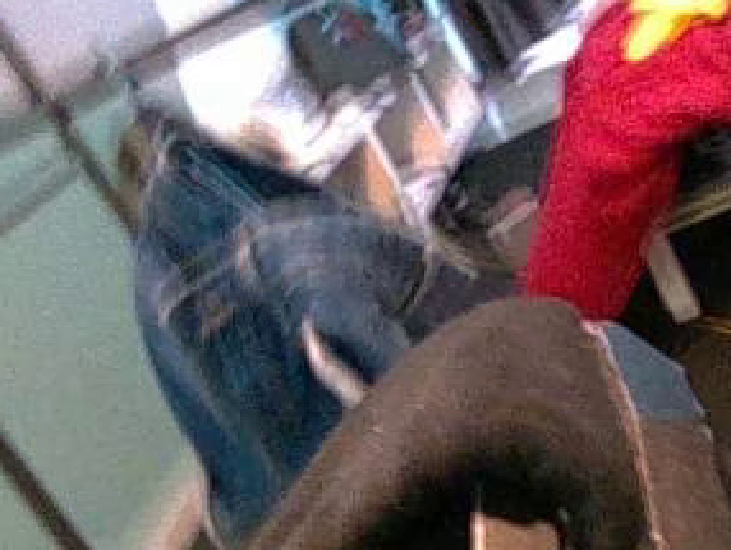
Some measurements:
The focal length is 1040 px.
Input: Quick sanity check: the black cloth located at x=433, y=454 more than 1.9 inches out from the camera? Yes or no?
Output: Yes.
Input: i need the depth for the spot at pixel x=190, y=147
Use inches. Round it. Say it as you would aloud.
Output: Twenty-five inches.
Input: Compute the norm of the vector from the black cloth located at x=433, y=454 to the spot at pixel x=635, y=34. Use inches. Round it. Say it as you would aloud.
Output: Sixty-six inches.
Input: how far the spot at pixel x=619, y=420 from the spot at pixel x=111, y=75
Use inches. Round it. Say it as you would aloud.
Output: Twenty-three inches.
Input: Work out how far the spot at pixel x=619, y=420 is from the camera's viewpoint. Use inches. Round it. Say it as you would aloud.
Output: Three inches.
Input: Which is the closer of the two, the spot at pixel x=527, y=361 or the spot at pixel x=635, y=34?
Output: The spot at pixel x=527, y=361.
